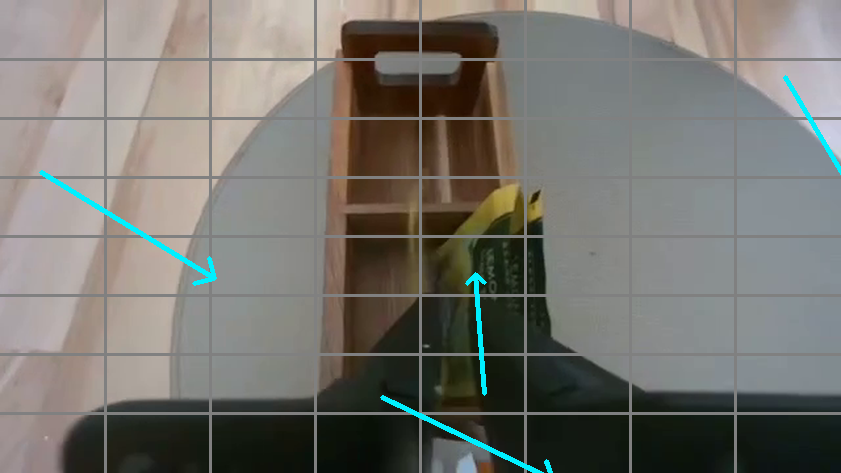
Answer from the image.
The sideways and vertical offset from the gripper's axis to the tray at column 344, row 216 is 39 millimetres to the left and 5 millimetres up.
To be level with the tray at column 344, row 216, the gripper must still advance 66 millimetres.
